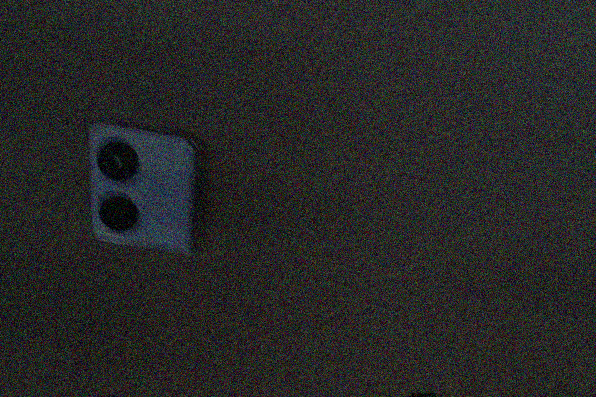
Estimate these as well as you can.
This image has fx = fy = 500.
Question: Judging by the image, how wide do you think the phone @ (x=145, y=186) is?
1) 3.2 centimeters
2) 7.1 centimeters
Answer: 2

